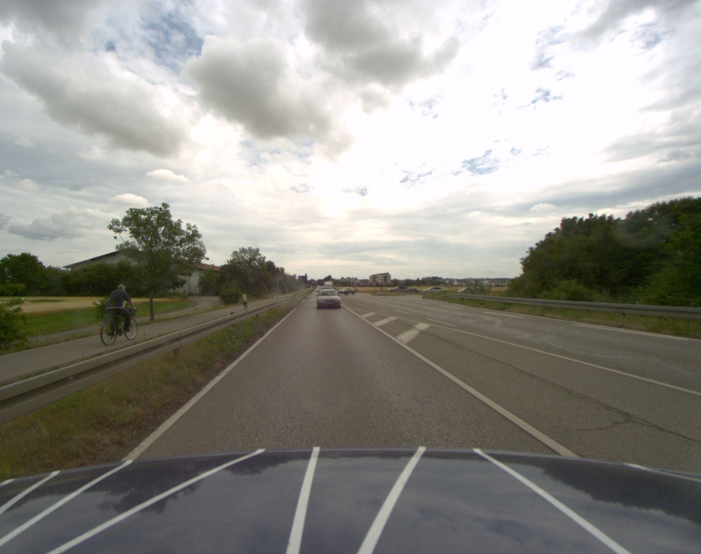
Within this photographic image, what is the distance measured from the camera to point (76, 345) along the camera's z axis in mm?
9313

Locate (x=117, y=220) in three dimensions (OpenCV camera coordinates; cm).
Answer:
(-1256, -300, 1557)

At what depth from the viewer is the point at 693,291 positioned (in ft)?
51.8

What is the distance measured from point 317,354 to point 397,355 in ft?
6.30

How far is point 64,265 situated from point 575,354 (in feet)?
273

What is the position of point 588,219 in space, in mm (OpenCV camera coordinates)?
(25153, -6003, 36996)

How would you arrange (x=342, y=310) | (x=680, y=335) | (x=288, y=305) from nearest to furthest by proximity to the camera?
(x=680, y=335) < (x=342, y=310) < (x=288, y=305)

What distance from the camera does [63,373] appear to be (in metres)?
6.02

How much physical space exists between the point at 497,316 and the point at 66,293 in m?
62.8

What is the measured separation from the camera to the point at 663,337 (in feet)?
31.2

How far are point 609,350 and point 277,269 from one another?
2788 inches

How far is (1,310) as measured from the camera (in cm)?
836

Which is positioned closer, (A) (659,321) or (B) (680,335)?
(B) (680,335)

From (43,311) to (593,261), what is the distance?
42.5m

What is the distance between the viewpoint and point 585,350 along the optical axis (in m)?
7.95

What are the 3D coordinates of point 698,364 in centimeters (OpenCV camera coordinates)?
(657, 170, 669)

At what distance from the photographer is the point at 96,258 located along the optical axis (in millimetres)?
60491

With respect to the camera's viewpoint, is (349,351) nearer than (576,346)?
Yes

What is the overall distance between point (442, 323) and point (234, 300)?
25976mm

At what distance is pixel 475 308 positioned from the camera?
2157 cm

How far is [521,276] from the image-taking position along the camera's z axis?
2850 centimetres

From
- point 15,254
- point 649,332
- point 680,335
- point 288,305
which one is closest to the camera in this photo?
point 680,335

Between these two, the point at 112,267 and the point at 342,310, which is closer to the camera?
the point at 342,310
